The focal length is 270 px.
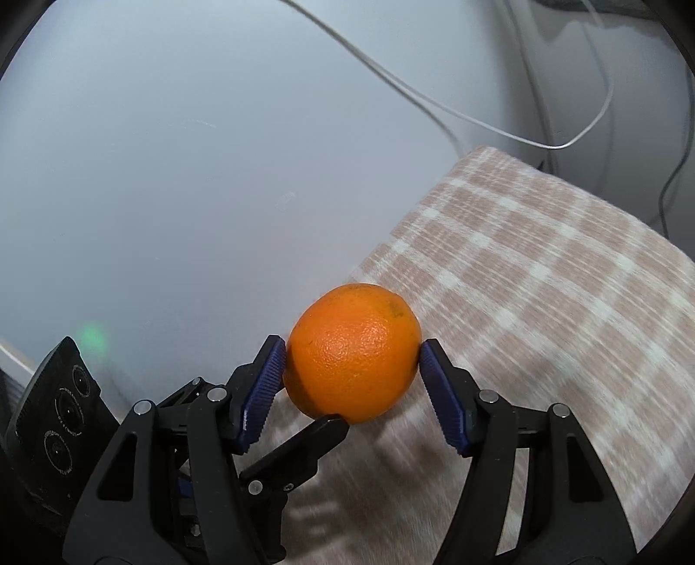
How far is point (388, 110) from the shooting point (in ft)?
0.568

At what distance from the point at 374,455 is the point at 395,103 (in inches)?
9.53

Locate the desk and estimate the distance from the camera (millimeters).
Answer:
(543,282), 128 millimeters

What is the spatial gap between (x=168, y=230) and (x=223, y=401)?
128mm

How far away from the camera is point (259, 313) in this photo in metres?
0.206

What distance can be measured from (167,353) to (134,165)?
0.150 m

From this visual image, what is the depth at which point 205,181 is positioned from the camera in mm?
141

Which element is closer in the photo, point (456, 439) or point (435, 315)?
point (456, 439)

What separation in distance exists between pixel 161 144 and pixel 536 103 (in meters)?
0.412

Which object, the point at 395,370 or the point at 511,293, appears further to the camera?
the point at 511,293

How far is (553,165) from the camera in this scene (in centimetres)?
29.7

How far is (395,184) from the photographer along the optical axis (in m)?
0.210

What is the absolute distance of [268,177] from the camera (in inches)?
6.31

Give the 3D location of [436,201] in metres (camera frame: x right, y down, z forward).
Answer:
(0.072, -0.061, 0.210)

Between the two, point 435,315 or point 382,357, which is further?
point 435,315

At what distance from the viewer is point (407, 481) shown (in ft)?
0.367

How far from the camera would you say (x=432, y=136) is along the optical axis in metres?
0.203

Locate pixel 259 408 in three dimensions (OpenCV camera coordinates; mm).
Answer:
(-29, 44, 76)
